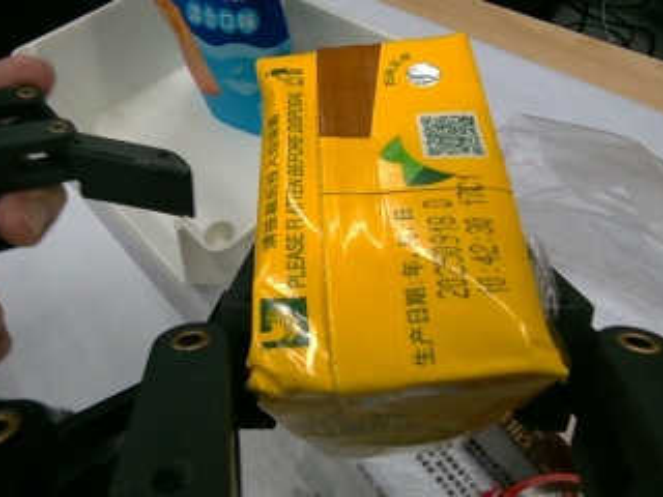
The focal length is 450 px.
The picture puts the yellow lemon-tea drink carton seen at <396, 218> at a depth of 6 cm.
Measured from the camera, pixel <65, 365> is 29 cm away.
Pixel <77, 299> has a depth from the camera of 32 cm.
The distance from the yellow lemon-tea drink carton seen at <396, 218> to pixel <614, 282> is 25 cm.
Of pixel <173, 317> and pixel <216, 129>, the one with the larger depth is pixel <216, 129>.
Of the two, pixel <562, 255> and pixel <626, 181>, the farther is pixel <562, 255>.
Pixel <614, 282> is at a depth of 26 cm.
